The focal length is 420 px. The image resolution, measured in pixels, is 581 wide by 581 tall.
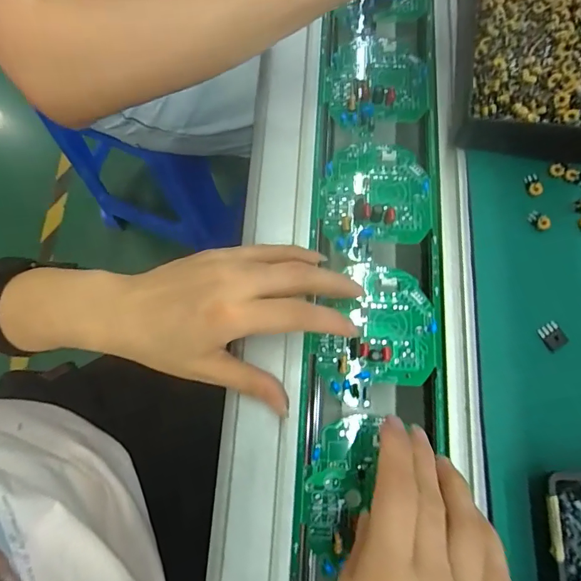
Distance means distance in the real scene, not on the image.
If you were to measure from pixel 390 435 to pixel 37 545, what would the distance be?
0.774 ft

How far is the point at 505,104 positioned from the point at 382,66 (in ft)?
0.35

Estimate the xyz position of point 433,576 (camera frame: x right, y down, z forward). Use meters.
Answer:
(0.059, 0.117, 0.172)

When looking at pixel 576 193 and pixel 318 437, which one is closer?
pixel 318 437

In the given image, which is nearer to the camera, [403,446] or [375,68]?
[403,446]

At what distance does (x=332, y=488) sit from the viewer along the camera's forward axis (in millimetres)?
266

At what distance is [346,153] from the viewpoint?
332 mm

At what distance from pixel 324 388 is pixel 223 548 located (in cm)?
11.3

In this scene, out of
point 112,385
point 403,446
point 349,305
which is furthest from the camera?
point 112,385

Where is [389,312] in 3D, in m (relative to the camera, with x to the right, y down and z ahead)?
(0.070, 0.015, 0.295)

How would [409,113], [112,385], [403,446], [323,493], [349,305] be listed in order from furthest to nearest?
1. [112,385]
2. [409,113]
3. [349,305]
4. [323,493]
5. [403,446]

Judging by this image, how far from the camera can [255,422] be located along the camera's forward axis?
269mm

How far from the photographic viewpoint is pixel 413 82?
34.8cm

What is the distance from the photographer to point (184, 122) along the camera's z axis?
559mm

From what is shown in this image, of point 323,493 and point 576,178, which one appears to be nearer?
point 323,493

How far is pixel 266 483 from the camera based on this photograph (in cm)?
25.9

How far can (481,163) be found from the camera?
1.029 ft

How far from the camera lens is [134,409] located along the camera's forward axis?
503 mm

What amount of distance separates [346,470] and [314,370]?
0.07m

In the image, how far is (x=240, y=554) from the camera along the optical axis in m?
0.25

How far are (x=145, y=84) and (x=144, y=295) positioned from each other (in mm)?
150

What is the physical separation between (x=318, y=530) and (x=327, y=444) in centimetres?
5.1

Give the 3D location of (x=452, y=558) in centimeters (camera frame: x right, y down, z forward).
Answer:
(7.0, 11.6, 18.1)
